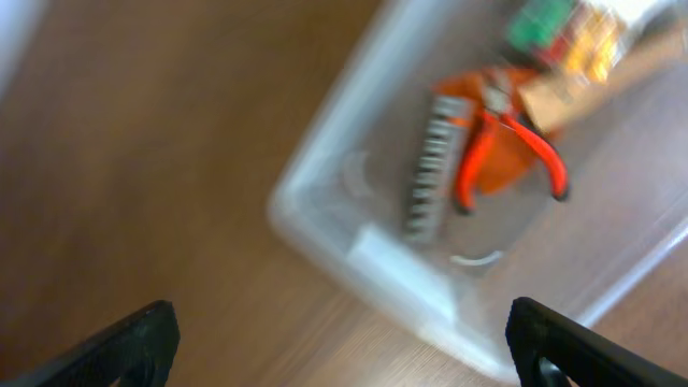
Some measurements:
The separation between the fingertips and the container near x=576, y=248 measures 10.5 inches.
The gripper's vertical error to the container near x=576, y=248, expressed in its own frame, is 3.6 inches down.
